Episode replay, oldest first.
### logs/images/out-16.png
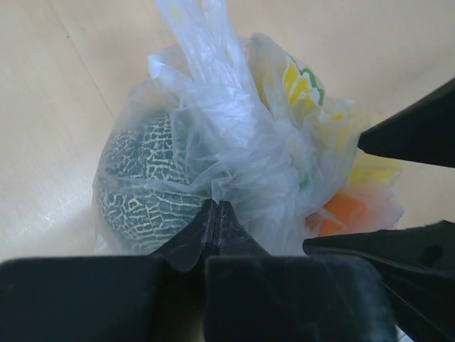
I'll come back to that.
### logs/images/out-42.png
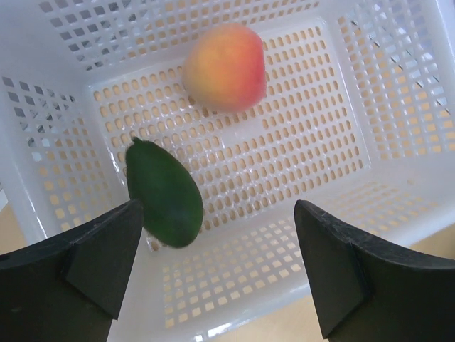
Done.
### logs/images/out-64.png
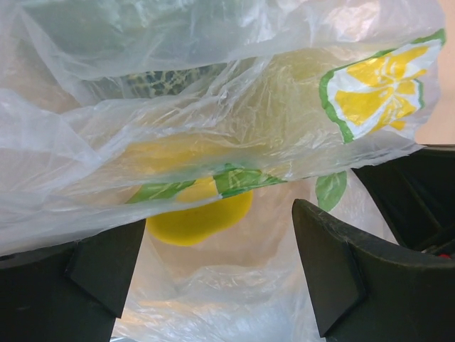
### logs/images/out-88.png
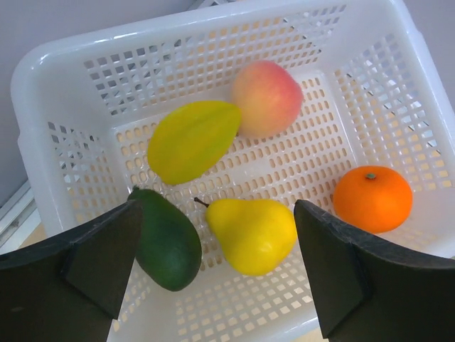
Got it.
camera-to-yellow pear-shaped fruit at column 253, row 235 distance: 9.3 inches
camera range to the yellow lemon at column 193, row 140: 9.7 inches
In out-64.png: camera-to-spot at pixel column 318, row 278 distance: 4.3 inches
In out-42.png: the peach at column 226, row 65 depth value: 8.9 inches
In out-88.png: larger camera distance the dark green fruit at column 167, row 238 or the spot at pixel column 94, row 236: the dark green fruit at column 167, row 238
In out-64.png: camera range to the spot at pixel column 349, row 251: 3.2 inches
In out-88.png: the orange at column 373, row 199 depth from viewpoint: 10.3 inches
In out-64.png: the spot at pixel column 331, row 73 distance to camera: 4.7 inches
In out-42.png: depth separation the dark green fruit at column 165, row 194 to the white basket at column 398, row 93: 1.9 inches
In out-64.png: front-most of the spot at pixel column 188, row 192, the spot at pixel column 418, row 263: the spot at pixel column 418, row 263
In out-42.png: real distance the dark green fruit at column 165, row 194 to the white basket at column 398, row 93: 9.5 inches
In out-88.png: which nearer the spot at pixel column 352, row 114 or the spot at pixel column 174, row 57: the spot at pixel column 174, row 57
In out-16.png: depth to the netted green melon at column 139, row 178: 6.1 inches
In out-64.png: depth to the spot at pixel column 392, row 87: 4.8 inches
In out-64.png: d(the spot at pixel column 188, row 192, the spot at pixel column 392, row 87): 4.0 inches
